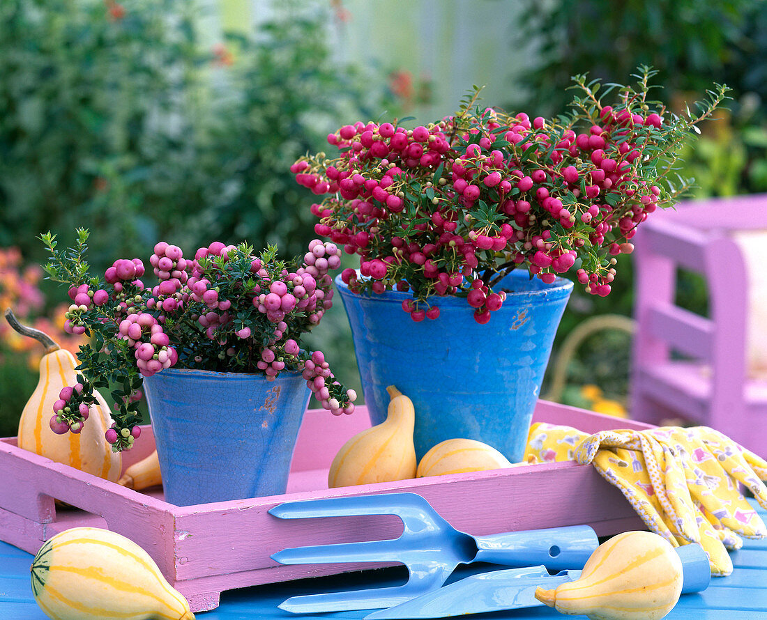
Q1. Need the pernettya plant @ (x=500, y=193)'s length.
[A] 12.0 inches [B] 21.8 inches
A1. [A] 12.0 inches

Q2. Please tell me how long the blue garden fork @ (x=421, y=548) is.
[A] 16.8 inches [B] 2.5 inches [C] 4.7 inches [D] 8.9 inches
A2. [D] 8.9 inches

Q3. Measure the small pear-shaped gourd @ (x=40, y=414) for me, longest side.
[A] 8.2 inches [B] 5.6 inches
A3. [B] 5.6 inches

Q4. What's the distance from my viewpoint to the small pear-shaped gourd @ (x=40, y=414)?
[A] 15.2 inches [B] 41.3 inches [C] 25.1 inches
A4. [B] 41.3 inches

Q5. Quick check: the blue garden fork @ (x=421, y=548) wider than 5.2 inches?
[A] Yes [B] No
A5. [B] No

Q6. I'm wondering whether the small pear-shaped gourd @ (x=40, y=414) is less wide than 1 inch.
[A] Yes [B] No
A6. [B] No

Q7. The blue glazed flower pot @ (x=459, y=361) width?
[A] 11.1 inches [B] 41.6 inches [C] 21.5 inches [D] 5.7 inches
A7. [D] 5.7 inches

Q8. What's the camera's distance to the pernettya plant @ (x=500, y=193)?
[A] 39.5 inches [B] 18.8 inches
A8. [A] 39.5 inches

